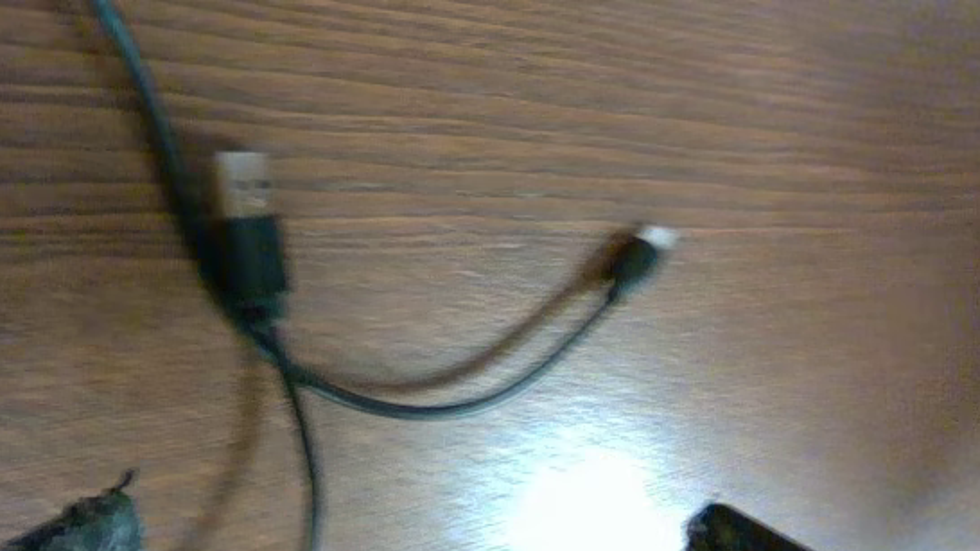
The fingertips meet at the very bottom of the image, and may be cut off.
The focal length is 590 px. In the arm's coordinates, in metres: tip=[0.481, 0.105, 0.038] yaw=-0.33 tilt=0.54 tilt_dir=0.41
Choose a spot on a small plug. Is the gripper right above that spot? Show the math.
Small plug: pixel (648, 244)
Where the gripper would land: (344, 446)
Error right in the picture ≈ 0.088 m
Error up in the picture ≈ 0.049 m
Picture right, in the arm's axes = (cos(yaw), sin(yaw)) = (cos(-0.33), sin(-0.33)) = (0.946, -0.324)
Picture up, in the arm's axes = (-sin(yaw), cos(yaw)) = (0.324, 0.946)
Move = error right * picture right + error up * picture up = 0.088 * (0.946, -0.324) + 0.049 * (0.324, 0.946) = (0.099, 0.018) m
Target = tip + move = (0.481, 0.105) + (0.099, 0.018) = (0.580, 0.123) m
Length of the move = sqrt(0.099^2 + 0.018^2) = 0.101 m
Lined up (within 0.02 m)? 0.101 >= 0.02, so no
